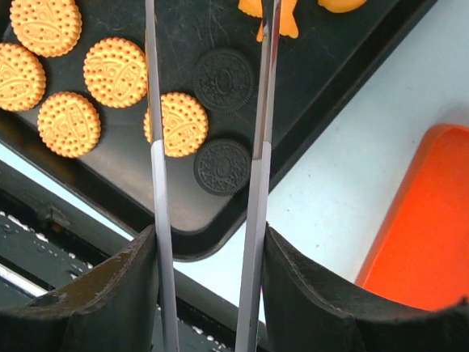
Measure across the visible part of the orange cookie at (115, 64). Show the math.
True size ≈ 4.7 cm
Opposite edges: (115, 38), (115, 107)
Size in the image = 107 - 38 = 69 px
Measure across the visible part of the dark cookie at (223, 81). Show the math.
True size ≈ 4.4 cm
Opposite edges: (223, 48), (223, 112)
Size in the image = 112 - 48 = 64 px
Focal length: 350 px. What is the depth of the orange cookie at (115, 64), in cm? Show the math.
Distance from the camera = focal length * true size / size in the image = 350 * 4.7 / 69 = 23.8 cm
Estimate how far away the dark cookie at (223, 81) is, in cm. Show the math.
Distance from the camera = focal length * true size / size in the image = 350 * 4.4 / 64 = 24.1 cm
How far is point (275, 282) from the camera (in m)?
0.110
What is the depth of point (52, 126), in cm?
26.3
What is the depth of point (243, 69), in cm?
24.6
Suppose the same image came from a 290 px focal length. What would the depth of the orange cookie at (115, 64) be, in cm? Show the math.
Distance from the camera = focal length * true size / size in the image = 290 * 4.7 / 69 = 19.8 cm
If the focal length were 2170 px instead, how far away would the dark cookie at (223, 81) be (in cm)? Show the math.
Distance from the camera = focal length * true size / size in the image = 2170 * 4.4 / 64 = 149.2 cm
